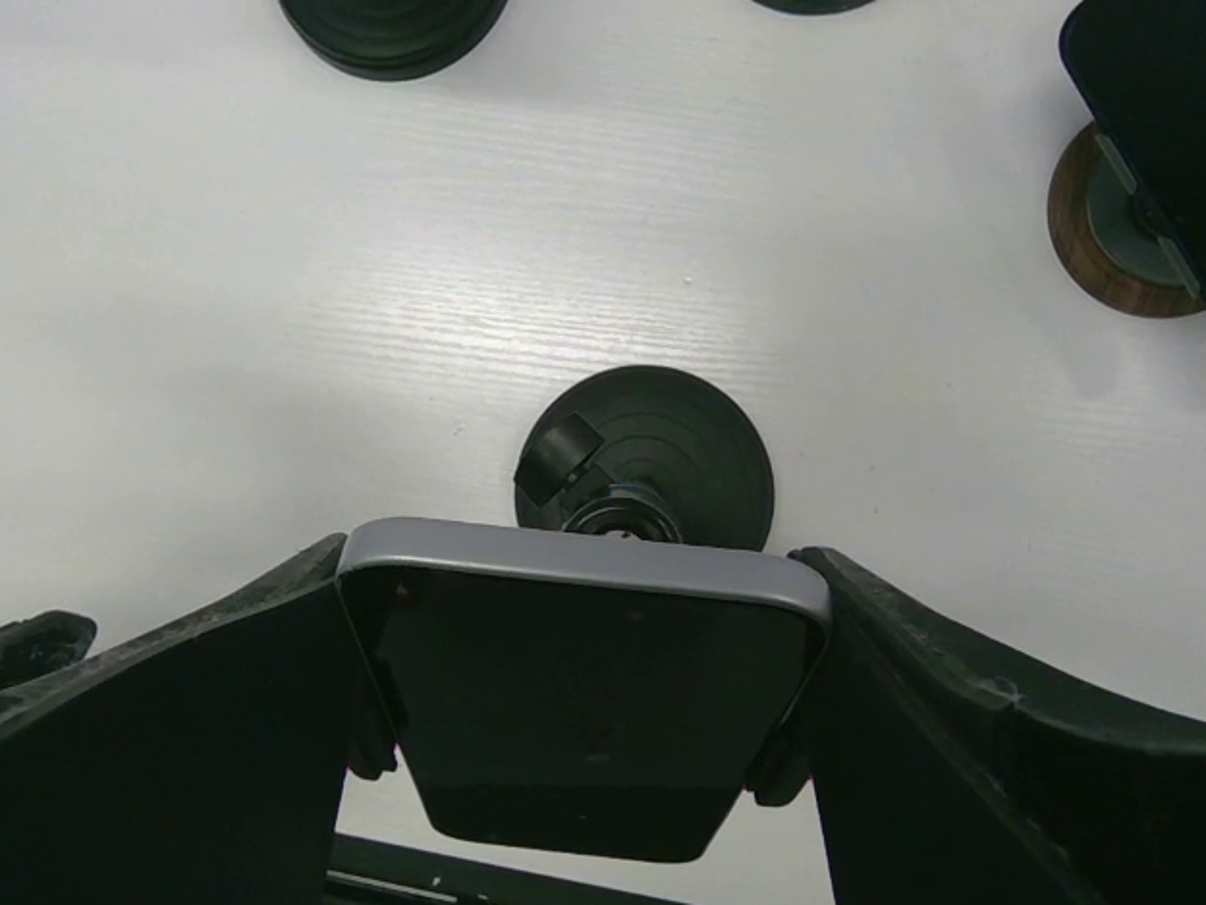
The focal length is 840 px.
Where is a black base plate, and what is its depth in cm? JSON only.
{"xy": [684, 448], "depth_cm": 35.6}
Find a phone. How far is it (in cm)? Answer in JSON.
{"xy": [593, 664], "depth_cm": 12.1}
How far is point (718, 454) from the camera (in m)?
0.355
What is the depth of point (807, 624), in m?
0.112
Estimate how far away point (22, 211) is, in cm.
39.8
